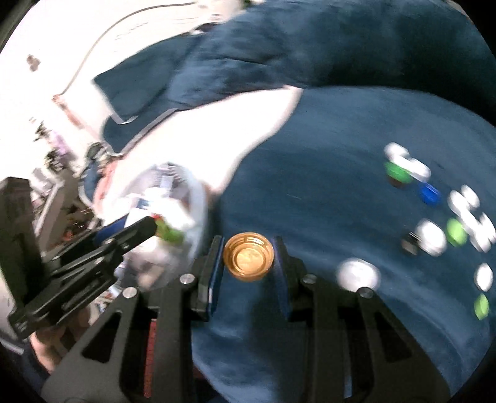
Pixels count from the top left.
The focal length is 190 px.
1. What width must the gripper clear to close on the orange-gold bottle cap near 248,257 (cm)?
3.2 centimetres or so.
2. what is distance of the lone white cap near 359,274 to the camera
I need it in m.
Roughly 0.163 metres.
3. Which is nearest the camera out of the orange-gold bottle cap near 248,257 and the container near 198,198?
Looks like the orange-gold bottle cap.
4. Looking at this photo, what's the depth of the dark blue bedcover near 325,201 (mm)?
Depth: 226 millimetres.
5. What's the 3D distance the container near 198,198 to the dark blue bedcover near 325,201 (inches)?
Around 6.2 inches.
